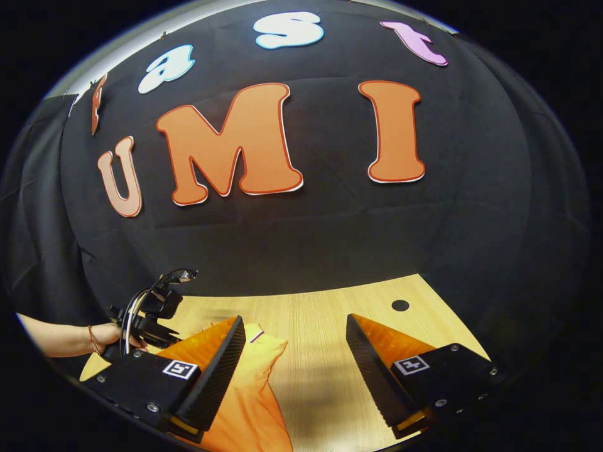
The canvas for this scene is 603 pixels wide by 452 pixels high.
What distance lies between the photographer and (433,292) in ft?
1.62

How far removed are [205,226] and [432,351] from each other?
55.7cm

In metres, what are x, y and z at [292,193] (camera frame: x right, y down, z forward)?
(-0.021, -0.089, 0.471)

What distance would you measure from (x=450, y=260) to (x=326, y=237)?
47.2cm

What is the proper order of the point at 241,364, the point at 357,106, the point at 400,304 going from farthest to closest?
the point at 400,304 > the point at 357,106 > the point at 241,364

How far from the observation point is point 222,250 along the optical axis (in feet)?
1.77

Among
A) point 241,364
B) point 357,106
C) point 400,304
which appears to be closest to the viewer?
point 241,364

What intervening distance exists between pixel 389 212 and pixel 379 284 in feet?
0.91

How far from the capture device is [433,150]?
1.384 feet

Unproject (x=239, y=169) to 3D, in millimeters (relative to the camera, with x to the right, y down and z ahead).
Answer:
(-146, -152, 445)

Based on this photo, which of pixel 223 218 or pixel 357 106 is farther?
pixel 223 218

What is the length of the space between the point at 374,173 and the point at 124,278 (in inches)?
38.47

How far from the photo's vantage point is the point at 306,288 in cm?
59.9

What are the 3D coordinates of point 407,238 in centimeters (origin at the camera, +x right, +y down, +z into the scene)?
(31.3, 4.1, 53.2)

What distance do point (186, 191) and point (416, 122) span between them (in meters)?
0.64

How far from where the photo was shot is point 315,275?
58.0 centimetres

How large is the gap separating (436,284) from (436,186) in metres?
0.39

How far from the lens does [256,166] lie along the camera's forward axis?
0.44 m

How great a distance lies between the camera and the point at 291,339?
16.31 inches

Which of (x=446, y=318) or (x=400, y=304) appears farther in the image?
(x=400, y=304)

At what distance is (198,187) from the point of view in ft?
1.51

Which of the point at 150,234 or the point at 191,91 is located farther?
the point at 150,234

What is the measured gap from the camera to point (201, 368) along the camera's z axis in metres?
0.07
